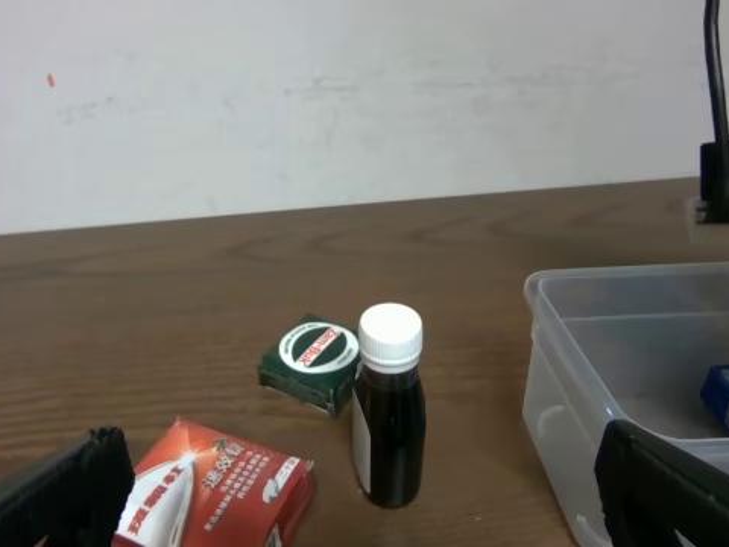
- Determine the 3D coordinates of the bottle in the camera frame, defined as x right, y up, z backward, and express them in inches.
= (0.7, -2.3, -9.2)
